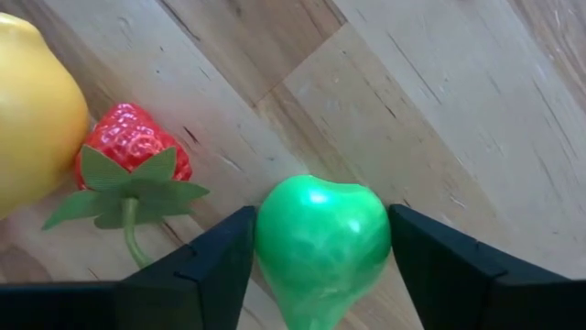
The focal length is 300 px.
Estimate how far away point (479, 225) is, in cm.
10.6
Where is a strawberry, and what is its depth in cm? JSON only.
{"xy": [128, 160], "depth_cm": 7.1}
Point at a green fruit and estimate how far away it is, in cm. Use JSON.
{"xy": [320, 243], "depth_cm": 8.7}
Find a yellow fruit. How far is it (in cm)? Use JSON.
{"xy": [33, 119], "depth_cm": 6.8}
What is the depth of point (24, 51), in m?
0.07
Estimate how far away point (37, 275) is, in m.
0.11
